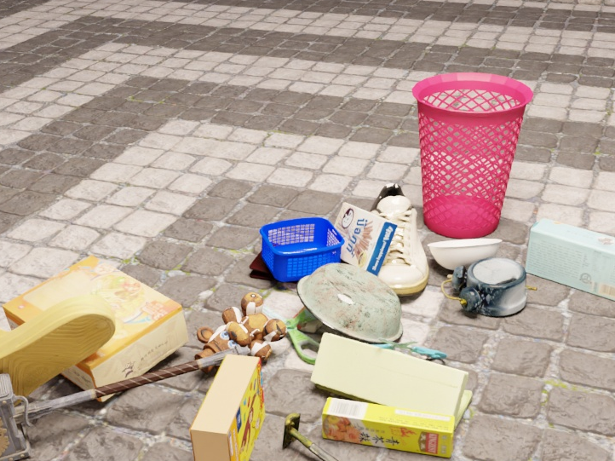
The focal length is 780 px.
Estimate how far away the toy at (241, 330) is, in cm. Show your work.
Endpoints: (196, 332), (287, 332)
Physical size ≈ 11.6 cm
Apparent size = 287 − 196 = 91 px
Distance from the camera = focal length × physical size ÷ apparent size = 780 × 11.6 ÷ 91 = 99.4 cm
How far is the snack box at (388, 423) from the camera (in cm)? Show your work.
Endpoints: (321, 417), (453, 438)
Physical size ≈ 15.1 cm
Apparent size = √((453 − 321)² + (438 − 417)²) = 134 px
Distance from the camera = focal length × physical size ÷ apparent size = 780 × 15.1 ÷ 134 = 87.9 cm
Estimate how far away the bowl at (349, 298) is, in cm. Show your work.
Endpoints: (297, 283), (402, 329)
Physical size ≈ 15.4 cm
Apparent size = √((402 − 297)² + (329 − 283)²) = 115 px
Distance from the camera = focal length × physical size ÷ apparent size = 780 × 15.4 ÷ 115 = 104.5 cm
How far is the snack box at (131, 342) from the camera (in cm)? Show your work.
Endpoints: (62, 374), (180, 304)
Physical size ≈ 17.9 cm
Apparent size = √((180 − 62)² + (374 − 304)²) = 137 px
Distance from the camera = focal length × physical size ÷ apparent size = 780 × 17.9 ÷ 137 = 101.9 cm
